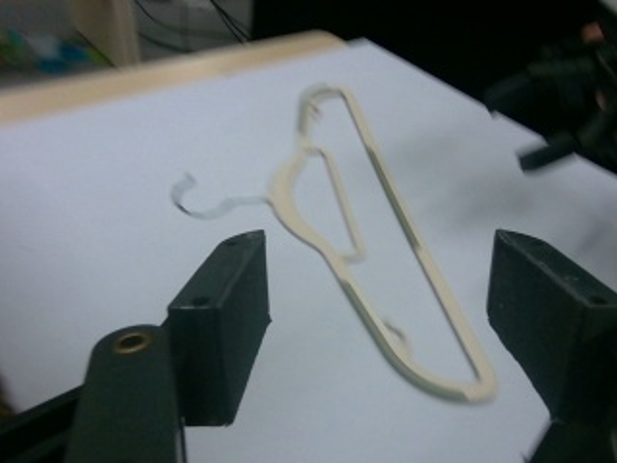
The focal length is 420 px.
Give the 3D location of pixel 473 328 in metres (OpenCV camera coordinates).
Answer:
(0.127, 0.075, 0.312)

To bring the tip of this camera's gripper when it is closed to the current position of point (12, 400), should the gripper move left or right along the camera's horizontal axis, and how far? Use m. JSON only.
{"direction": "left", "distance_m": 0.183}

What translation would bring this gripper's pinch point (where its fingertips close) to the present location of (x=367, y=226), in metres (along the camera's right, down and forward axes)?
(0.034, -0.012, 0.265)

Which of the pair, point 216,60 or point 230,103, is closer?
point 230,103

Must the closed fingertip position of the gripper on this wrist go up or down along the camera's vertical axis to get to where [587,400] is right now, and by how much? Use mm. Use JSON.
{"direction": "down", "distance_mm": 22}

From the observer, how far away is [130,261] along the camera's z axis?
321 mm

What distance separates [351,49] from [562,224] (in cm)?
41.6

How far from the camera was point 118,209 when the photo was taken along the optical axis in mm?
357

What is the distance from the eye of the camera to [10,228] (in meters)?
0.331

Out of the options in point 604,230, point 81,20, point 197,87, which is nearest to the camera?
point 604,230

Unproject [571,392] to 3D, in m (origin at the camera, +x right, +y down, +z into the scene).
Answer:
(0.047, 0.029, 0.069)

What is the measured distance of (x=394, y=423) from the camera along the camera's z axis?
25.7 centimetres

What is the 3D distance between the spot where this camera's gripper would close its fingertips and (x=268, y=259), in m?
0.232

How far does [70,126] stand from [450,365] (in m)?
0.409

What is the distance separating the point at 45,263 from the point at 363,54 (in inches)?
20.45

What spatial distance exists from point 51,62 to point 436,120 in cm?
179.6

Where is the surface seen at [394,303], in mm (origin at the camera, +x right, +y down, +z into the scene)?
(67, 56, 321)

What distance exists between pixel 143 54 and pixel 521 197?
72.75 inches

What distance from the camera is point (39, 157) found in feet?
1.281

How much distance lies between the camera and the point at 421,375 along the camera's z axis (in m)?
0.277

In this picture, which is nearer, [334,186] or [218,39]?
[334,186]

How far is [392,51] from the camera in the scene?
1272mm

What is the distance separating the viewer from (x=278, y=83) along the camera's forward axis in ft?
1.786

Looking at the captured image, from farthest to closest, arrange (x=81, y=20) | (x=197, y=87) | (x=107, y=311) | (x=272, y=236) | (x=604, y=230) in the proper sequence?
(x=81, y=20), (x=197, y=87), (x=604, y=230), (x=272, y=236), (x=107, y=311)

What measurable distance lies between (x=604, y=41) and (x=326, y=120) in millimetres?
282

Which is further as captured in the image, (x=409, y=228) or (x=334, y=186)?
(x=334, y=186)

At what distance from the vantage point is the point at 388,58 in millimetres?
649
